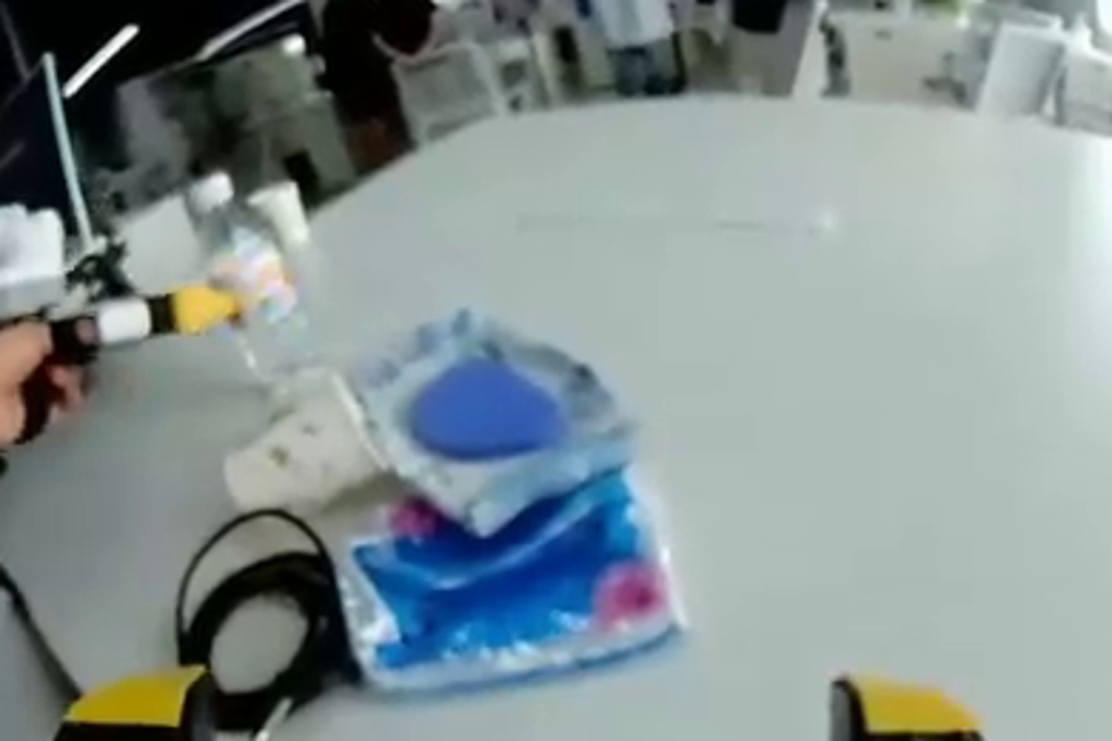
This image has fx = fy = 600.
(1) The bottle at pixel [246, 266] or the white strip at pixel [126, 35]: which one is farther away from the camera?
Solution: The white strip.
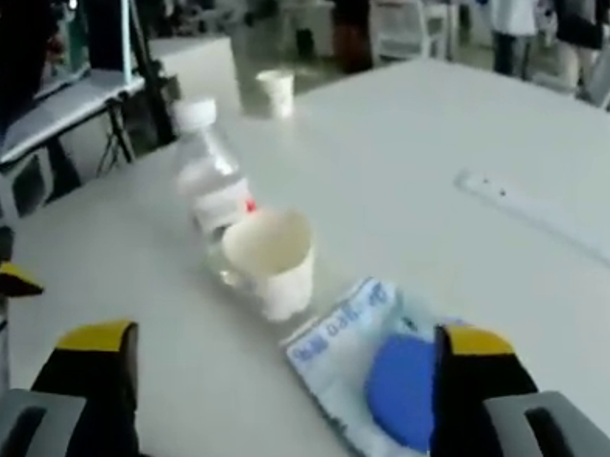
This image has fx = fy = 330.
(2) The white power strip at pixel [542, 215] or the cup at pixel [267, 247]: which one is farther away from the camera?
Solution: The white power strip.
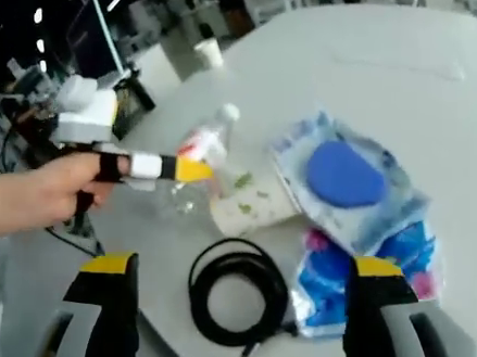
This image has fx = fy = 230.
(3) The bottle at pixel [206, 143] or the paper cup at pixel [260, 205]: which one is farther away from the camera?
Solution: The bottle.
